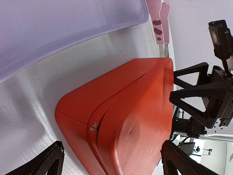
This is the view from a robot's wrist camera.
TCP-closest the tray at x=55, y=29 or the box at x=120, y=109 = box
